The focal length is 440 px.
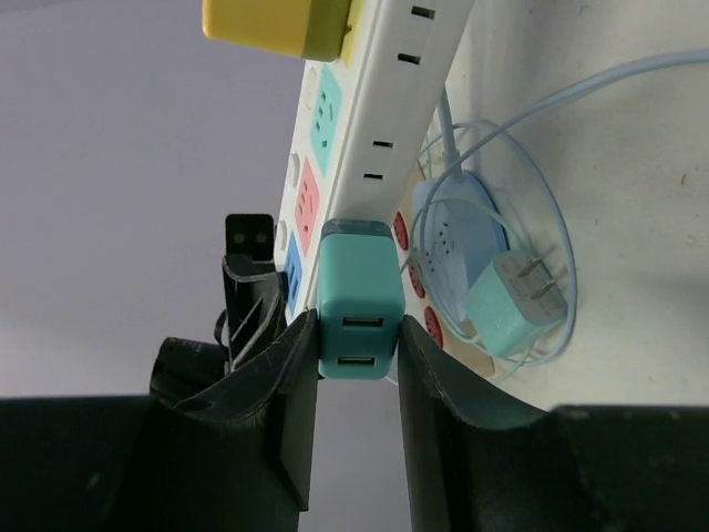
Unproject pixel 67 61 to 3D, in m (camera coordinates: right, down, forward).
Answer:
(-0.429, -0.306, 0.623)

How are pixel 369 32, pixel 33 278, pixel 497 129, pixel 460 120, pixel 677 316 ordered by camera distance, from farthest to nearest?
pixel 33 278
pixel 460 120
pixel 497 129
pixel 677 316
pixel 369 32

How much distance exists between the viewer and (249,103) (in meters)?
0.66

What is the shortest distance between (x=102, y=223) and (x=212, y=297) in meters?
0.19

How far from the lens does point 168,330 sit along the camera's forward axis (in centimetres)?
66.8

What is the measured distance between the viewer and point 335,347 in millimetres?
110

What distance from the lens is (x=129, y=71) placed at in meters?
0.64

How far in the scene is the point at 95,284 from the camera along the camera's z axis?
650mm

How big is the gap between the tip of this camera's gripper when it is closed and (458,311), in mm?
146

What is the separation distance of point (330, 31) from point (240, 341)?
19.9 cm

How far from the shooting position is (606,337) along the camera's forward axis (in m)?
0.19

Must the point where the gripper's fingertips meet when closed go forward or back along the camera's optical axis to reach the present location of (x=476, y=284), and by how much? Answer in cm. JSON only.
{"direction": "forward", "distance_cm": 8.4}

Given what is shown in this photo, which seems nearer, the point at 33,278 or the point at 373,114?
the point at 373,114

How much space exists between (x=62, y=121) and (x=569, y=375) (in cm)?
73.2

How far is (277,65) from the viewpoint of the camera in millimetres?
665

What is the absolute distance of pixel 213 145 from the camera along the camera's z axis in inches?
25.98

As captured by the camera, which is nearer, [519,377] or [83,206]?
[519,377]

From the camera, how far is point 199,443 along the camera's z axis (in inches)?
1.25

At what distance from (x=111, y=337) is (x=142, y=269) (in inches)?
4.47

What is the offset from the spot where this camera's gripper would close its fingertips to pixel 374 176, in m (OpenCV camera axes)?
(0.005, -0.051, 0.002)

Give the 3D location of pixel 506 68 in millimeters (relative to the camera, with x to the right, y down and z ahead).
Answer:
(68, -98, 206)

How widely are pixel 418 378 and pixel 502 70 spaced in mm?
180

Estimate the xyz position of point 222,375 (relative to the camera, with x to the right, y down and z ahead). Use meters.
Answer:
(-0.116, 0.084, 0.357)

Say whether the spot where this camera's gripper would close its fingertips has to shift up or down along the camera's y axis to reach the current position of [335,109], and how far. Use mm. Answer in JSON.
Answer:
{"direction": "up", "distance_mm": 75}

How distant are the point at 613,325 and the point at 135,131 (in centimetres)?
68.1

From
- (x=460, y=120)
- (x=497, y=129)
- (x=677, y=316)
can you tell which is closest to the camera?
(x=677, y=316)
